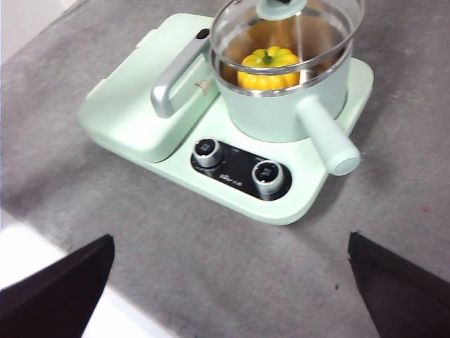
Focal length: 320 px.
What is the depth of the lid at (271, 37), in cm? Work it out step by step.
Real size ≈ 15.5 cm
Endpoints: (211, 37), (351, 37)
Size in the image = 351 - 211 = 140 px
Depth = focal length * real size / size in the image = 320 * 15.5 / 140 = 35.4 cm
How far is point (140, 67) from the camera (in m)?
0.472
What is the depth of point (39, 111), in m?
0.626
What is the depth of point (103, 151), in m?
0.522
